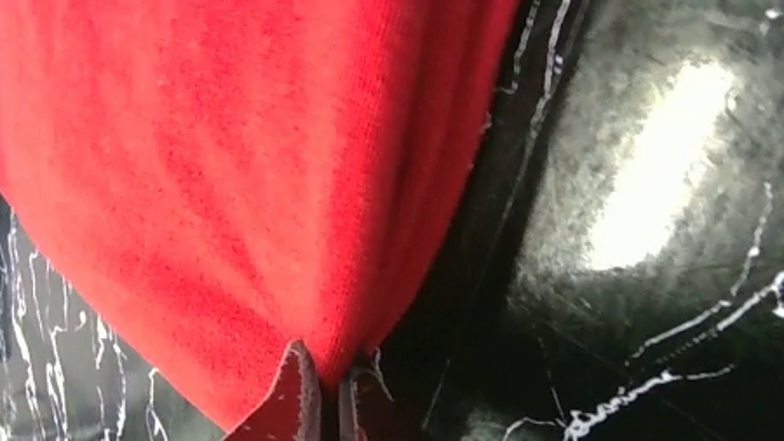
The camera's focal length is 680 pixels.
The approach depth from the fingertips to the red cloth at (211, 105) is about 5.0 cm.
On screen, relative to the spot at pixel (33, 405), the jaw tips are higher.
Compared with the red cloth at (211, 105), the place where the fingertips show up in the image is lower.
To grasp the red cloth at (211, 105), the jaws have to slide left.
